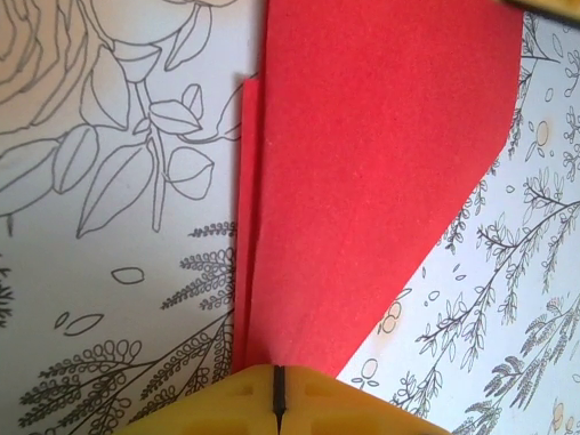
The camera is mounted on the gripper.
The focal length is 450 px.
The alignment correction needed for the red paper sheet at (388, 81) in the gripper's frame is 2.6 centimeters right and 5.7 centimeters up.
